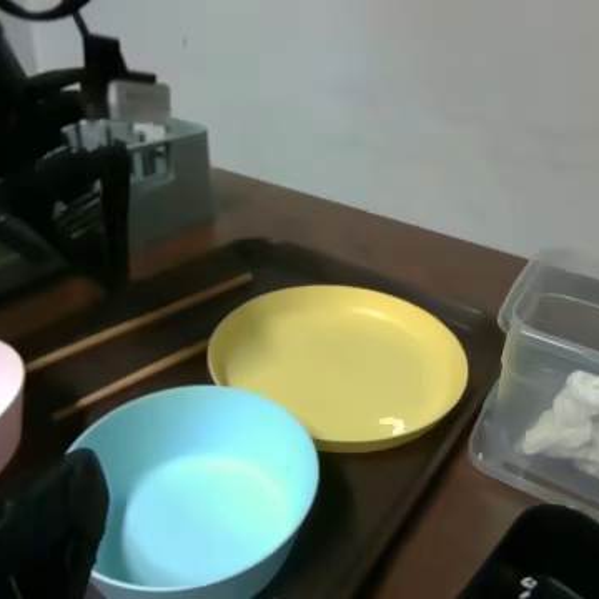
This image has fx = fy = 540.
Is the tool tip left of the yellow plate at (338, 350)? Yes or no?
no
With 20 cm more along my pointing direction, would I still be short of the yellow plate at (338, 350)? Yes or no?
yes
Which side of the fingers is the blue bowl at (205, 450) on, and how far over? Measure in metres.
left: 0.089 m
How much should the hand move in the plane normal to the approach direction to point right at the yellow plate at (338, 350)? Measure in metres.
left: 0.019 m; down: 0.139 m
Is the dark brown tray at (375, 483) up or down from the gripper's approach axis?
down
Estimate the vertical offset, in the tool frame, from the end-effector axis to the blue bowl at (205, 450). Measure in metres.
down: 0.135 m
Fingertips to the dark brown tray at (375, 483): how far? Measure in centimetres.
22.9 cm
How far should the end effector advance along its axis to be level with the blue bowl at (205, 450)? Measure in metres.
0.170 m
